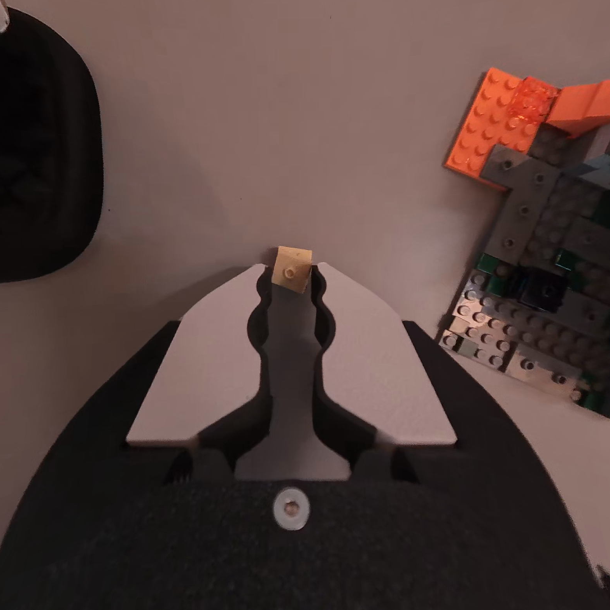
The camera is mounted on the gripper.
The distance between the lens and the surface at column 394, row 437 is 7 cm.
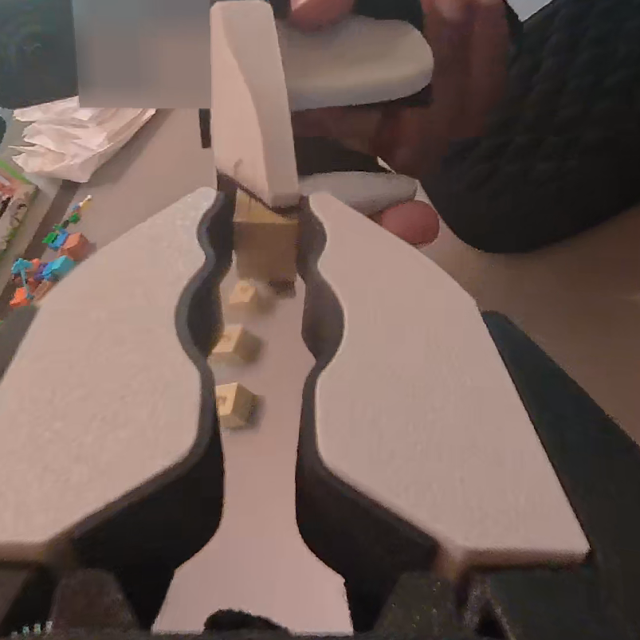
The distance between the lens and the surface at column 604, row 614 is 6 cm.
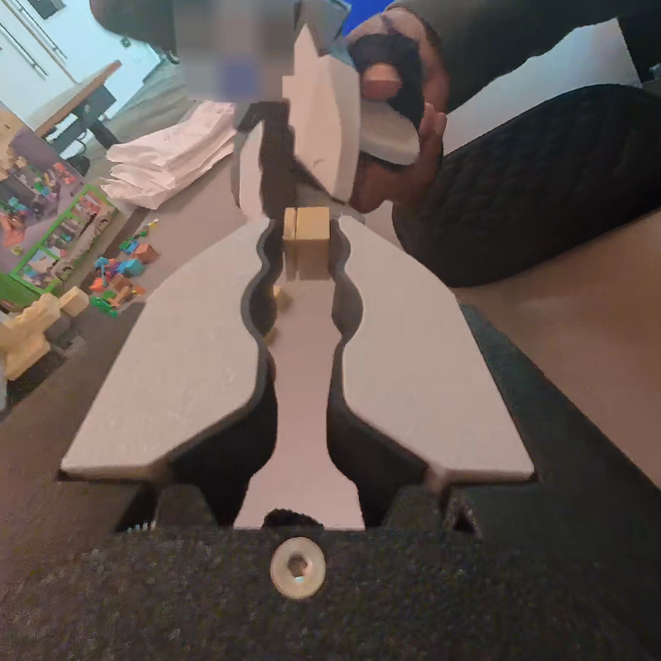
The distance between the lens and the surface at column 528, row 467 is 7 cm.
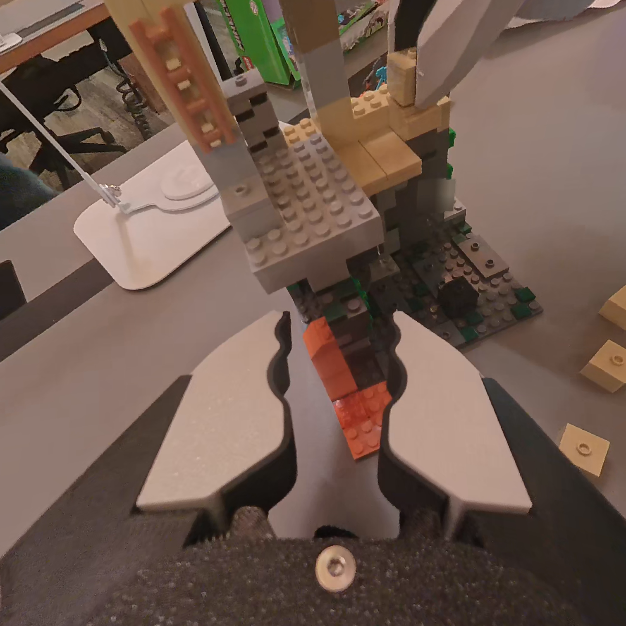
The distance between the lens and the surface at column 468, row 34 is 11 cm.
